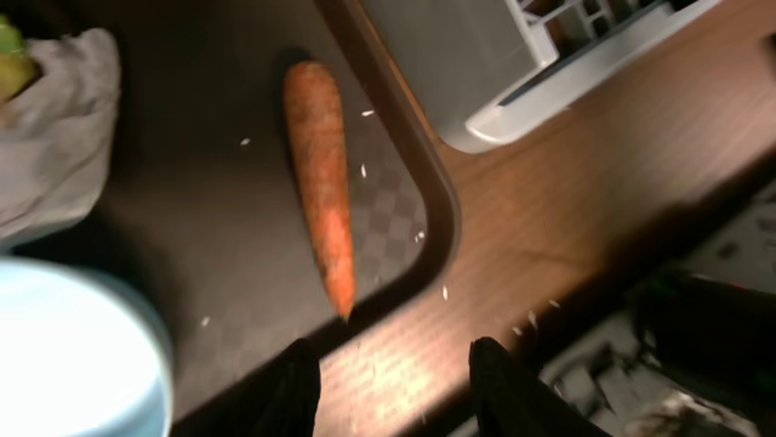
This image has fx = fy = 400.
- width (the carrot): 2.3 cm
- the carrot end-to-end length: 12.8 cm
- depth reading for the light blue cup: 18.6 cm
